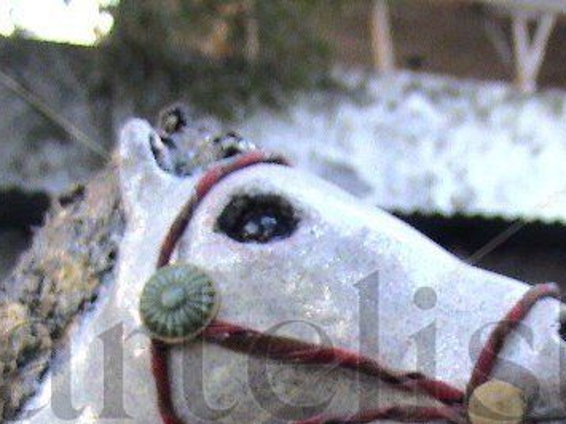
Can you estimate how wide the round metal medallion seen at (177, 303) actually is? The breadth of the round metal medallion seen at (177, 303) is about 23 millimetres.
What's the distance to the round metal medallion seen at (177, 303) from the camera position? From the viewpoint of this photo, the round metal medallion seen at (177, 303) is 445 millimetres away.
